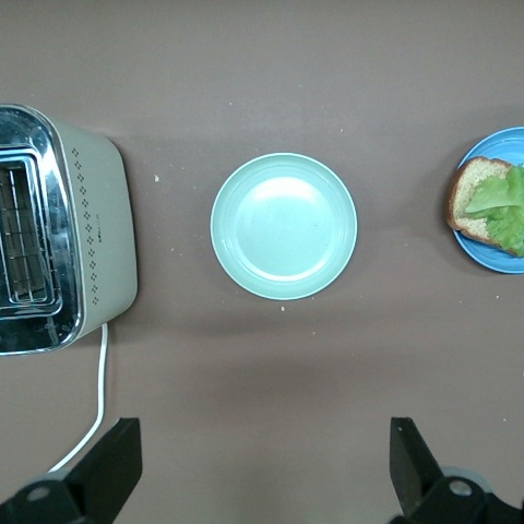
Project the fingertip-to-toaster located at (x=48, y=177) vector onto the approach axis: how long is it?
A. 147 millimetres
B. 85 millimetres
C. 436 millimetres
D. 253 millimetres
D.
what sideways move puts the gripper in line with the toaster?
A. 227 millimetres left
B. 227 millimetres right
A.
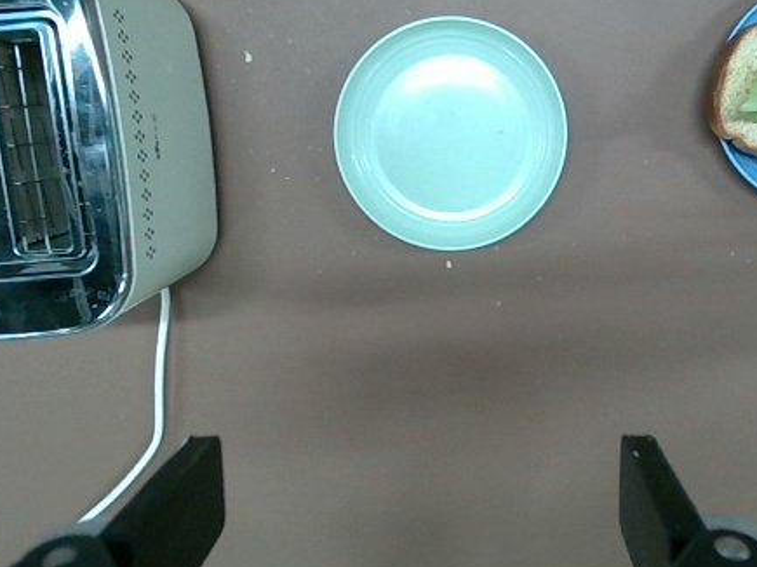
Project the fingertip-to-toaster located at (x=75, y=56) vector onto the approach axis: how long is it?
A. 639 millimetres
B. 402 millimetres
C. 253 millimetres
C.
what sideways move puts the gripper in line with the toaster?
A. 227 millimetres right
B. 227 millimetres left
B.
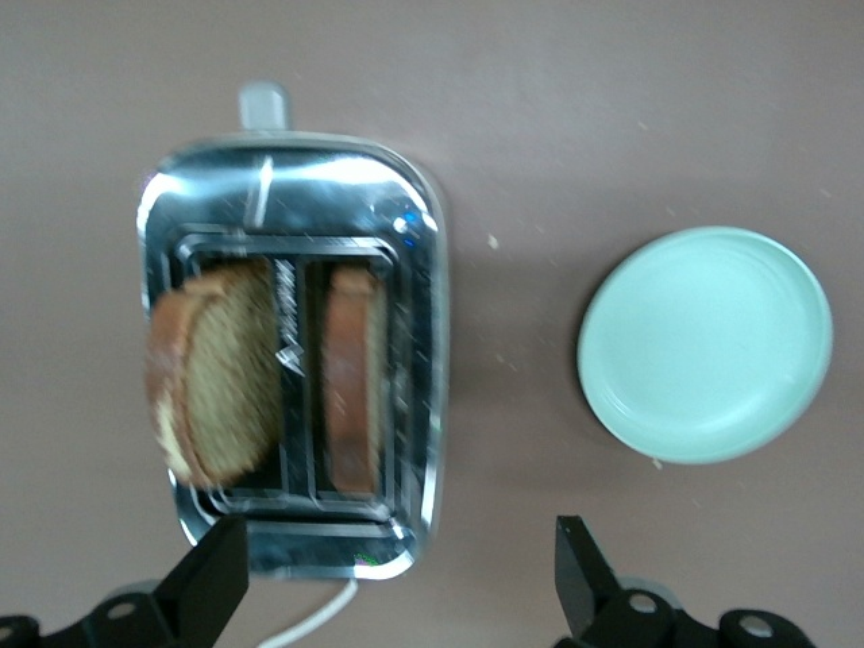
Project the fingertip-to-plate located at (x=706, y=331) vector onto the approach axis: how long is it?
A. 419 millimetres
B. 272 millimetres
B.
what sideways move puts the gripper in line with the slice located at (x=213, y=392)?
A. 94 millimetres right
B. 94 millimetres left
B.
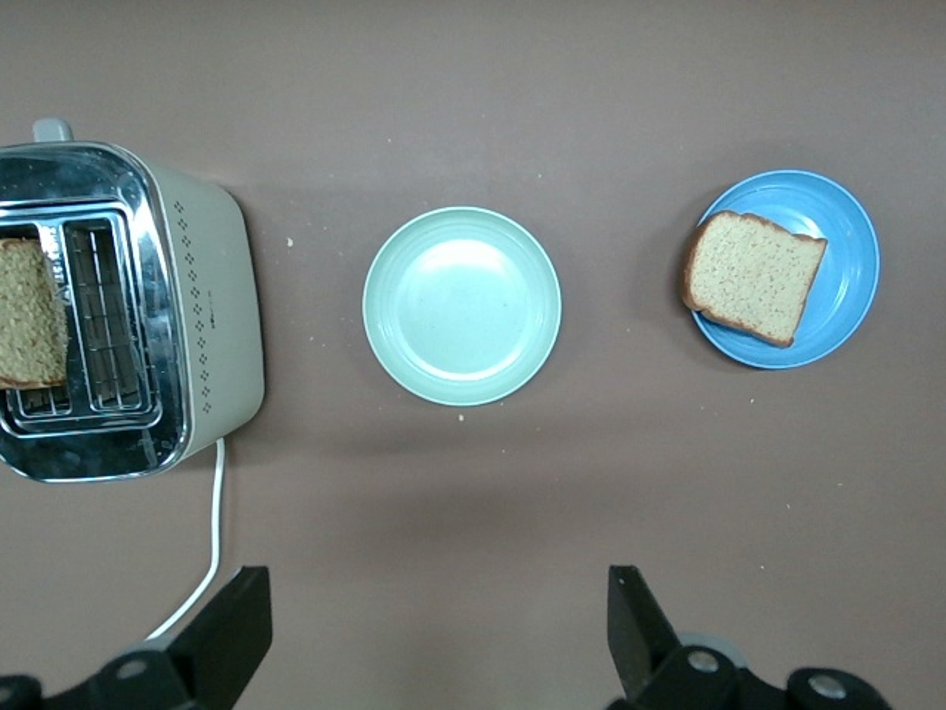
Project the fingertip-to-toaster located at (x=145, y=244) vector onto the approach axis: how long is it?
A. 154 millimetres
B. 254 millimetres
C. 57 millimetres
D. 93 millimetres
B.
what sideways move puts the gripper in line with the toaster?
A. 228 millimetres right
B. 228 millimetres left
B.
